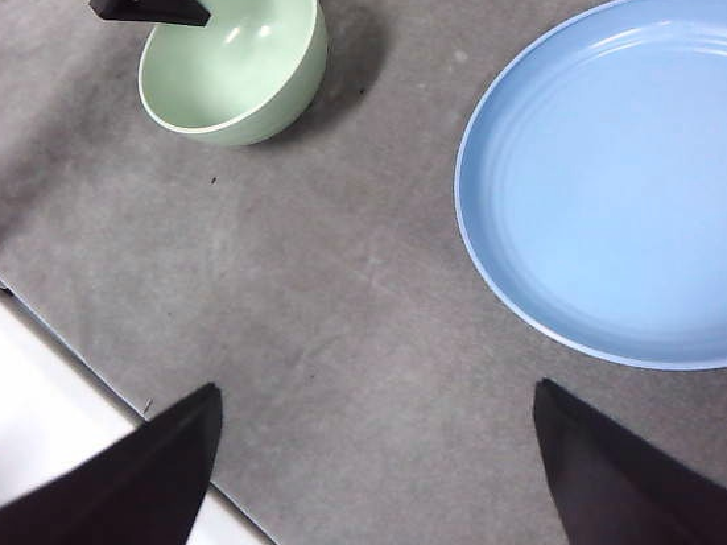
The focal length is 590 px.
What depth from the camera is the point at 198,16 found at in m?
0.421

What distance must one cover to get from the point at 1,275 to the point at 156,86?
0.206 metres

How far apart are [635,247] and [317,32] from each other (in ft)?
0.736

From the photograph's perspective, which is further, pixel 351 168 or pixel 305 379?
pixel 351 168

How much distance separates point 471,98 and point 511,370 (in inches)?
6.62

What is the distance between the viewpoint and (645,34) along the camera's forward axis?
33.0 cm

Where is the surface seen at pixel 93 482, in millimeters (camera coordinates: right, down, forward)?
(-38, 29, 85)

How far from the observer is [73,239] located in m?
0.461

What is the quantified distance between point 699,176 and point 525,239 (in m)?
0.090

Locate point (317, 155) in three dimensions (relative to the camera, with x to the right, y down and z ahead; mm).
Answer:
(-31, -78, 395)

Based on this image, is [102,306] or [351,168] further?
[102,306]

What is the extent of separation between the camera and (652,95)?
0.318 meters

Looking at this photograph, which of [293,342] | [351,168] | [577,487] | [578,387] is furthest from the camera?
[351,168]

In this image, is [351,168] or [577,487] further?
[351,168]

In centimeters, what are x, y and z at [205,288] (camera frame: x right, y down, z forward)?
(-10.4, 1.0, 39.6)

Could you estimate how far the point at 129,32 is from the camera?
1.705 ft

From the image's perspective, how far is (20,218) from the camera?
493 mm

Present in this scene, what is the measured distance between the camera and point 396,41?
0.399 metres

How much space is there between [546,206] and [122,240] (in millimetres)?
301

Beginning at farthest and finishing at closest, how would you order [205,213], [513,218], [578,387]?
[205,213] → [513,218] → [578,387]

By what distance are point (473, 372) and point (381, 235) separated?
9.9cm

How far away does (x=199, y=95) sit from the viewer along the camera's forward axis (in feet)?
1.408

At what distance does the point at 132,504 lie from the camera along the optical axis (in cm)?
8.8
